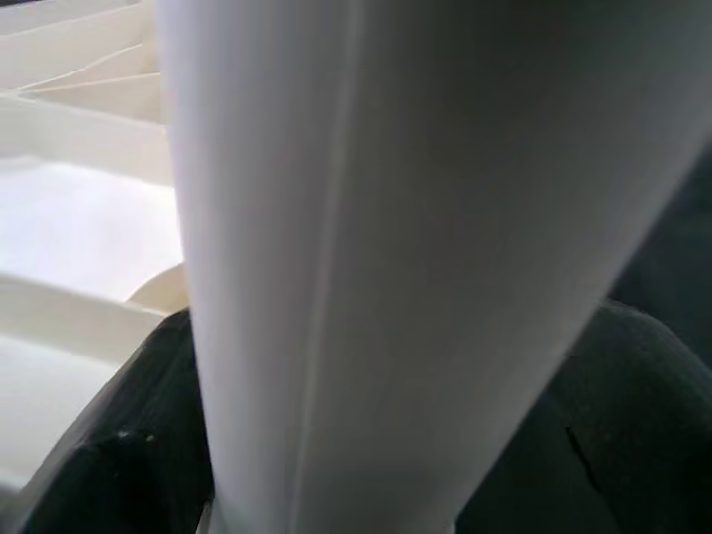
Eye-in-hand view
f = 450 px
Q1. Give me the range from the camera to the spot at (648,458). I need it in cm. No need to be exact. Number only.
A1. 6

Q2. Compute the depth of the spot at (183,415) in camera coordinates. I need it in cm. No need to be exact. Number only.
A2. 6

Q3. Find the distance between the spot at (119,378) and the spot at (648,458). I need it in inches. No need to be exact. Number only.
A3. 3

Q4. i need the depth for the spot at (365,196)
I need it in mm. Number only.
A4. 48

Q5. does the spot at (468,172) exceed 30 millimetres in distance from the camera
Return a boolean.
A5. True

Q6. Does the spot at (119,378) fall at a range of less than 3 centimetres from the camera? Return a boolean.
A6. False

